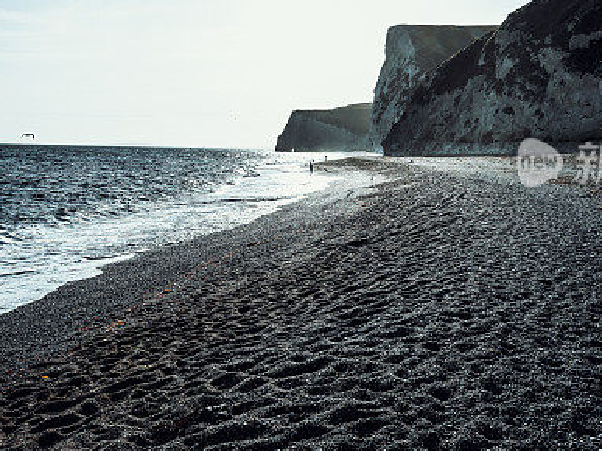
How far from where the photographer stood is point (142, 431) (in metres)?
5.83

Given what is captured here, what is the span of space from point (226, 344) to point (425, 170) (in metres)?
37.2

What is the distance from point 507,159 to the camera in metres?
56.8

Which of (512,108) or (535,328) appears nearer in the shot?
(535,328)

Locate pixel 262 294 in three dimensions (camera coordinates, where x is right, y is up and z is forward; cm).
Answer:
(-89, -141, 1167)

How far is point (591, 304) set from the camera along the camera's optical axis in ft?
29.6

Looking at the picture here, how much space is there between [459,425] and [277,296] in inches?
246

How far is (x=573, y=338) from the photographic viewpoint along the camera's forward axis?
25.1 ft

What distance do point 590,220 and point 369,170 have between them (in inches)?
1634

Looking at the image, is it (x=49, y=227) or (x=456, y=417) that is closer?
(x=456, y=417)

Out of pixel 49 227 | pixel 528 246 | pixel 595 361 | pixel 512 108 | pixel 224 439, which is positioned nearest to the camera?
pixel 224 439

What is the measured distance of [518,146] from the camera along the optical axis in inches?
2570

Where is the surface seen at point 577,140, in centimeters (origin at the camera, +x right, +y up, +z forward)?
(2787, 901, 5849)

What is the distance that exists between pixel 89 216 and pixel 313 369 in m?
24.4

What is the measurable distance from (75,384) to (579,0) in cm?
6652

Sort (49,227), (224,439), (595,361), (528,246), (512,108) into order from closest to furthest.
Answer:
1. (224,439)
2. (595,361)
3. (528,246)
4. (49,227)
5. (512,108)

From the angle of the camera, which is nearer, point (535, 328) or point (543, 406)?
point (543, 406)

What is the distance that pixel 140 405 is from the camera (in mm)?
6606

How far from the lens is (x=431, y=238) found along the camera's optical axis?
49.3ft

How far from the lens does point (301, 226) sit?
21119mm

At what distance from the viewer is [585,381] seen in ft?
20.9

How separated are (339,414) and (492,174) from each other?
31375 millimetres

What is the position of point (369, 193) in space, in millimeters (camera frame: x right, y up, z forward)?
(3646, 1911, 30978)
